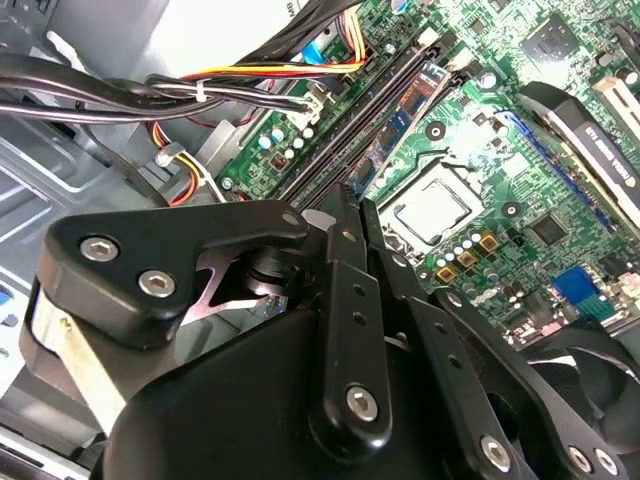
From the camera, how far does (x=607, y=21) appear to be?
200mm

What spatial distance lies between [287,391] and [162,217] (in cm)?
4.9

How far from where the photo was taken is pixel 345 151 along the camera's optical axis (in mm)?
249

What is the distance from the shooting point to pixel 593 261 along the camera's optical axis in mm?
271

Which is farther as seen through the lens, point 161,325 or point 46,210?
point 46,210

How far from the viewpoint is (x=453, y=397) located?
7.6cm

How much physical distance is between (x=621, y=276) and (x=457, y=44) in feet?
0.59

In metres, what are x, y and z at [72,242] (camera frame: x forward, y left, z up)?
(0.073, 0.046, -0.001)

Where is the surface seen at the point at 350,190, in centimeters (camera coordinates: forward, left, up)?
(16.9, -1.4, 2.0)

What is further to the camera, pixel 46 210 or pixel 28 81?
pixel 46 210

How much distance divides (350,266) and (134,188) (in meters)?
0.15

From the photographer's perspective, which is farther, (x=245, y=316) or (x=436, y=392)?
(x=245, y=316)

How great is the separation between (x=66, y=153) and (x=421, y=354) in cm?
27.0

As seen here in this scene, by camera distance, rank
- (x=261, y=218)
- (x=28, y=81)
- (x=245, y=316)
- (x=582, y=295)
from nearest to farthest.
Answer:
(x=261, y=218)
(x=28, y=81)
(x=582, y=295)
(x=245, y=316)

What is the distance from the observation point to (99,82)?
16.4 centimetres

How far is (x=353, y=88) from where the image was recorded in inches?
9.09

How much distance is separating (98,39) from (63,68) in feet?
0.40

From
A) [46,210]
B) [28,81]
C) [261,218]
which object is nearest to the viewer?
[261,218]

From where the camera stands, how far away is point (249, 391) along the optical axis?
6.7 cm

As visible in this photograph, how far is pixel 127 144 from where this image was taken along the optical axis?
0.752 ft

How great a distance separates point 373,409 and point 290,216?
6.7 centimetres

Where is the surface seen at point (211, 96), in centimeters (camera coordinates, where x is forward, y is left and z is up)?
(18.8, 5.1, 6.7)

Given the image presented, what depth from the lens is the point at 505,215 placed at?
0.26 metres
